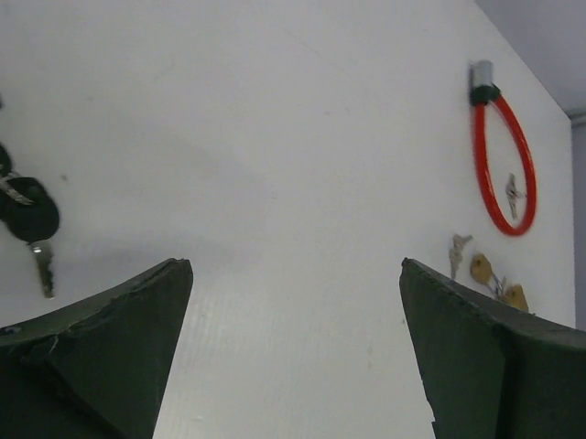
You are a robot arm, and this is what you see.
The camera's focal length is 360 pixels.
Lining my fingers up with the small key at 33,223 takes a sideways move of 13 centimetres to the left.
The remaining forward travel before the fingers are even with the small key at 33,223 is 3 centimetres.
